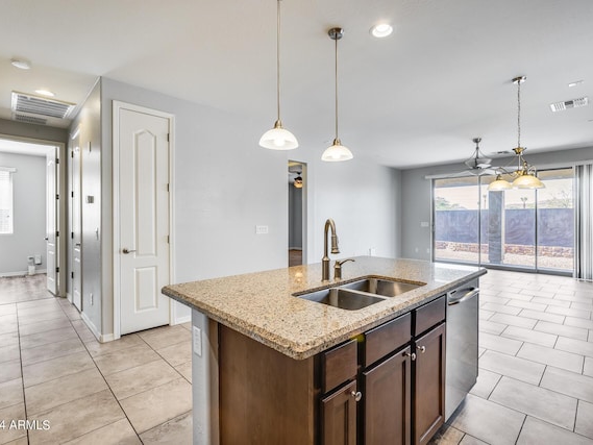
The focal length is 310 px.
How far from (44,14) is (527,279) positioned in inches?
311

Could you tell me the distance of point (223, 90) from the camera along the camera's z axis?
347cm

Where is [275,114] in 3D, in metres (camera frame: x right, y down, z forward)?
(-0.27, -1.45, 4.16)

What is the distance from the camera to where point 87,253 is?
3.85 meters

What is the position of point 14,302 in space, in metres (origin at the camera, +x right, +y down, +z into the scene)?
(-4.19, 1.19, 4.80)

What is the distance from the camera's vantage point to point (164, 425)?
199 centimetres

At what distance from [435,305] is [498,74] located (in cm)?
258

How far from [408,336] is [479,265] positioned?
727 cm

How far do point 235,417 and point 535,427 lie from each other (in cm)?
188

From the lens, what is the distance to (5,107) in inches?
162

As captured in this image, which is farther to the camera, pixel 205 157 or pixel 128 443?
pixel 205 157

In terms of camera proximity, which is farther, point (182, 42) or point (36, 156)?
point (36, 156)

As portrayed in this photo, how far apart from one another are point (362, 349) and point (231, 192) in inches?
131

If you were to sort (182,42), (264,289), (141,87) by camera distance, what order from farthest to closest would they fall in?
(141,87) > (182,42) > (264,289)

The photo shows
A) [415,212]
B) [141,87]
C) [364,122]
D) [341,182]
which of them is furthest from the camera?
[415,212]

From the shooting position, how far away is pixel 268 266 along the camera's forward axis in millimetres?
4673

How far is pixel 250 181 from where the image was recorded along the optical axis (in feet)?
14.4

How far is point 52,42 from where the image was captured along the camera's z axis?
2610 millimetres

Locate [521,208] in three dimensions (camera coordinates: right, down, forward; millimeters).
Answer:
(5172, -311, 6853)

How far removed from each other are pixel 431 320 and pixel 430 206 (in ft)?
23.8

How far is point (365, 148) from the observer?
6218mm

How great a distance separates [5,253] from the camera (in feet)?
22.9
